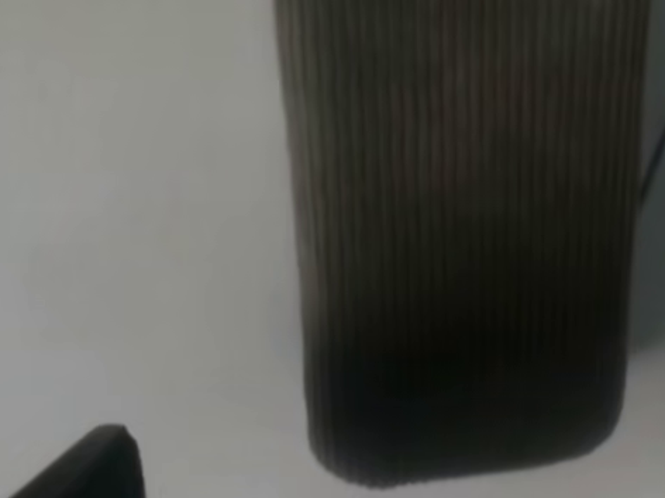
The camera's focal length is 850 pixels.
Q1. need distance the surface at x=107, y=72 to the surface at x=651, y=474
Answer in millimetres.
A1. 119 mm or so.

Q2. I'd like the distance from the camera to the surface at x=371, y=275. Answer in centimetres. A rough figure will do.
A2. 12 cm, roughly.

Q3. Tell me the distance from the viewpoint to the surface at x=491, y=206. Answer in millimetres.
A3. The camera is 121 mm from the surface at x=491, y=206.

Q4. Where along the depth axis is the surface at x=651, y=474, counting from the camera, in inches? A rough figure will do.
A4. 6 in, roughly.

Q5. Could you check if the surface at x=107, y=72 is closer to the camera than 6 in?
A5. yep

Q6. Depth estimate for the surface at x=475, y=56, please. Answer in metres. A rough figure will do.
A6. 0.11 m or so.

